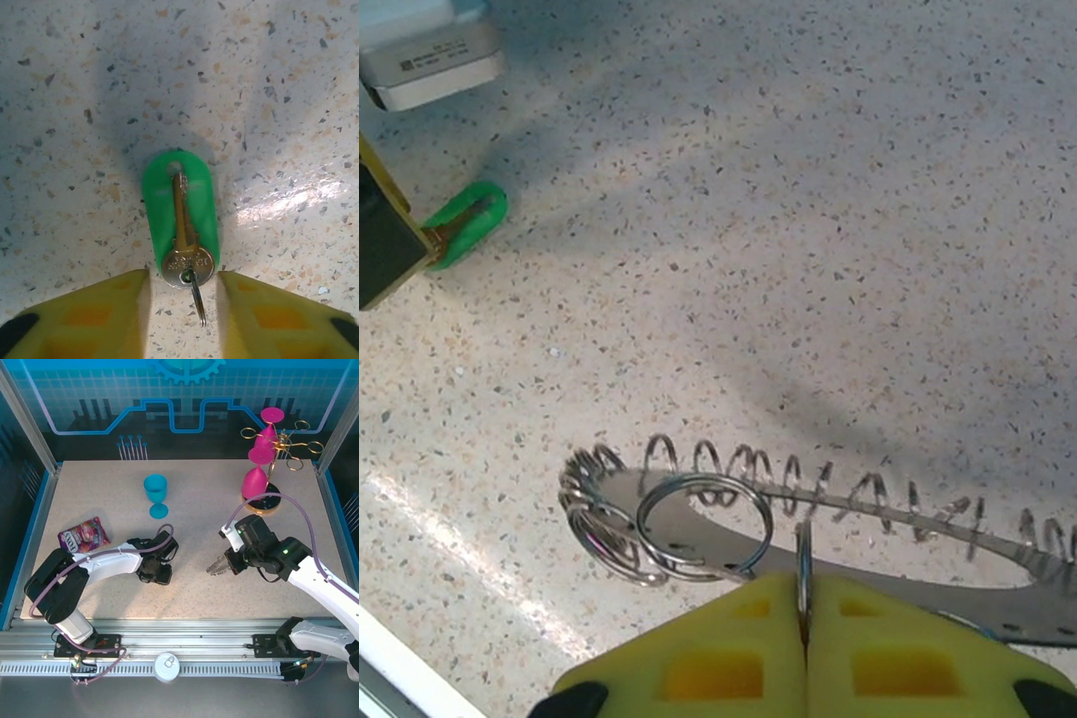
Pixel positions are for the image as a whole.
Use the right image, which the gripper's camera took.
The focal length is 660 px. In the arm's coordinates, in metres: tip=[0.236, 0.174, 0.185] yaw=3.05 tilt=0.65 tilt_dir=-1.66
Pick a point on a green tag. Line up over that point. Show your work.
Green tag: pixel (469, 225)
Going straight down, the gripper lands at: (806, 534)
Offset right in the image ≈ -0.141 m
Offset up in the image ≈ 0.129 m
Image right, in the arm's axes = (cos(yaw), sin(yaw)) = (cos(3.05), sin(3.05)) = (-0.996, 0.091)
Image up, in the arm's axes = (-sin(yaw), cos(yaw)) = (-0.091, -0.996)
Move = offset right * image right + offset up * image up = -0.141 * (-0.996, 0.091) + 0.129 * (-0.091, -0.996) = (0.129, -0.141) m
Target = tip + move = (0.236, 0.174) + (0.129, -0.141) = (0.365, 0.033) m
Distance to move = sqrt(0.129^2 + (-0.141)^2) = 0.191 m
Lined up before the move (within 0.02 m)? 0.191 >= 0.02, so no
